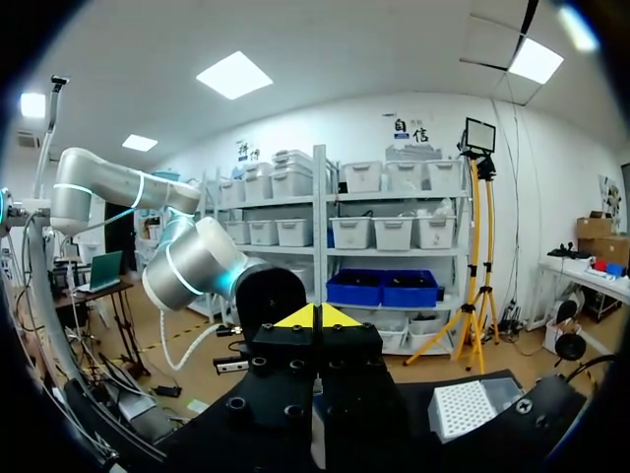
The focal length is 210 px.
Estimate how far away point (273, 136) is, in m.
2.396
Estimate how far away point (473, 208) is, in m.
1.131
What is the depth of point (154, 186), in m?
0.432
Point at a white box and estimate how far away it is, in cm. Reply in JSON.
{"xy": [293, 231], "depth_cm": 173.9}
